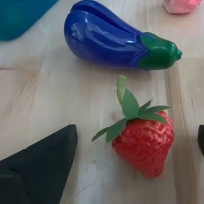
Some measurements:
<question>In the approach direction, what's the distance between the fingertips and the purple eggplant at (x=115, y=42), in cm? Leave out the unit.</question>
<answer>1.9</answer>
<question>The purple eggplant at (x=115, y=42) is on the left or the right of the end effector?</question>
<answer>left</answer>
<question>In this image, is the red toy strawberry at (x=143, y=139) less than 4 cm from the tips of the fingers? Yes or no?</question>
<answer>Yes.</answer>
